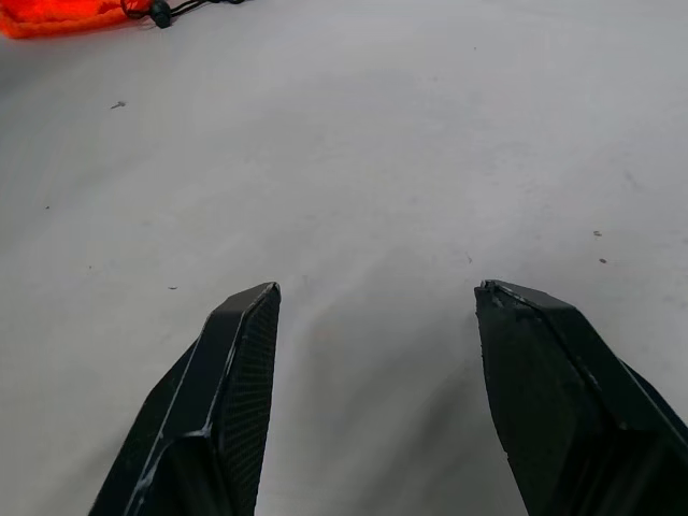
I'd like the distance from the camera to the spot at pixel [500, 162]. 163 mm
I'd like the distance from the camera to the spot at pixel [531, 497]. 69 mm
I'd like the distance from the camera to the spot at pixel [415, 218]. 152 mm
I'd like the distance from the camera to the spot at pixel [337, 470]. 101 mm
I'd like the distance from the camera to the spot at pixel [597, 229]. 138 mm
